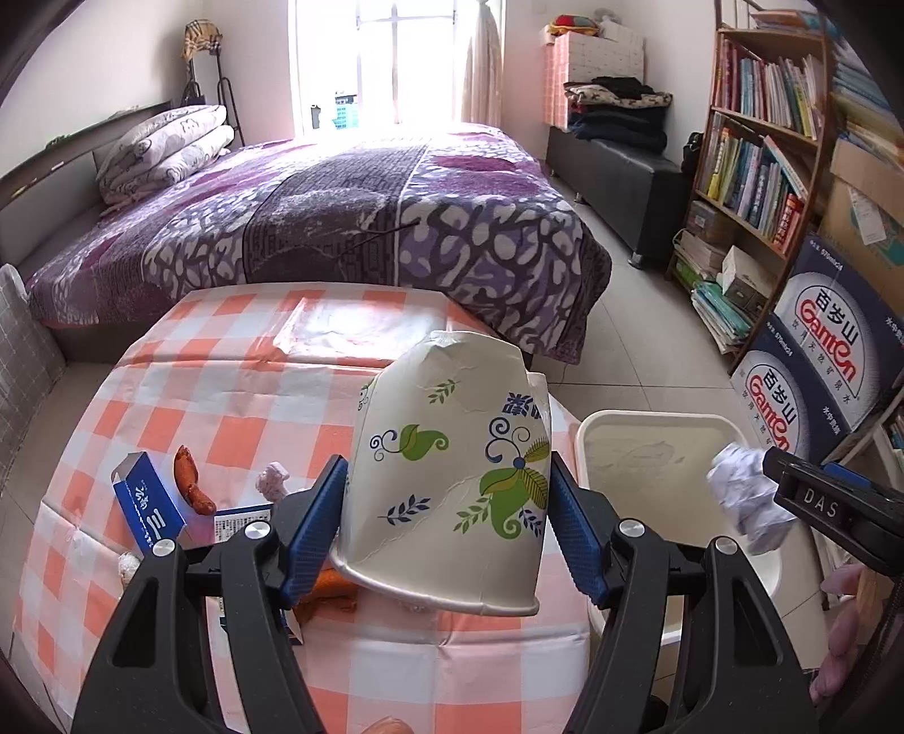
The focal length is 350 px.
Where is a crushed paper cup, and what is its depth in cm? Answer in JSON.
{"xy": [447, 490], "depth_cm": 9.0}
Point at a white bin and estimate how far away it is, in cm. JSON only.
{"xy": [651, 462], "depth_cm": 35.3}
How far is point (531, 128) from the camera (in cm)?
186.4
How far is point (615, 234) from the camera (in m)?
1.289
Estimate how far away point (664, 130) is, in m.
1.147
